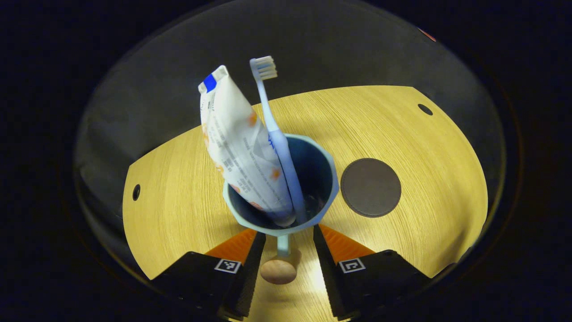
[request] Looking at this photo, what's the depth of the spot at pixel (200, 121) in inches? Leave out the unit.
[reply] 12
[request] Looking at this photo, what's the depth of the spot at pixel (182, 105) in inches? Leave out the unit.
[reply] 9
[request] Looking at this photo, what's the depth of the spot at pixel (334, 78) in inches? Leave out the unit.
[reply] 11
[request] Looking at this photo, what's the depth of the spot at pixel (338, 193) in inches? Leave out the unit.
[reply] 8
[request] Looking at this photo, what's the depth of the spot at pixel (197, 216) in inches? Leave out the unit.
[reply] 8
